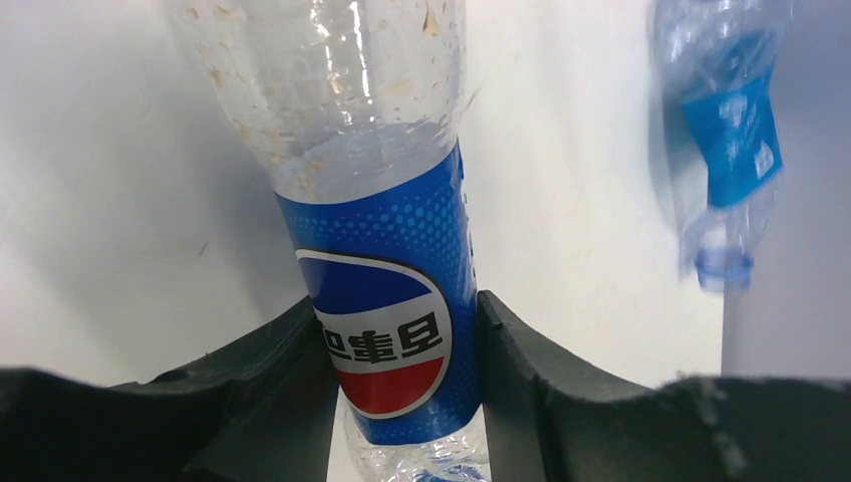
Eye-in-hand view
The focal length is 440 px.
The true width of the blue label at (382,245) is 4.2 centimetres.
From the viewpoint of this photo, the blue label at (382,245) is 9.8 centimetres away.
